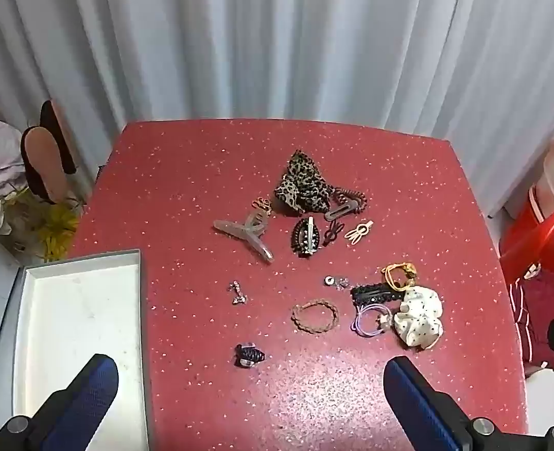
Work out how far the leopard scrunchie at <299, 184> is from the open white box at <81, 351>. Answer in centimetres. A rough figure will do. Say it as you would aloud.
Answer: forty-one centimetres
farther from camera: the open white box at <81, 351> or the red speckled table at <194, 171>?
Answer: the red speckled table
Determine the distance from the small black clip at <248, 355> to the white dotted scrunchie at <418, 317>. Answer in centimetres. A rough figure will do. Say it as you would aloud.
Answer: twenty-three centimetres
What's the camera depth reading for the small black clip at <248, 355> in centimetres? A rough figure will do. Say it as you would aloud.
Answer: thirty-five centimetres
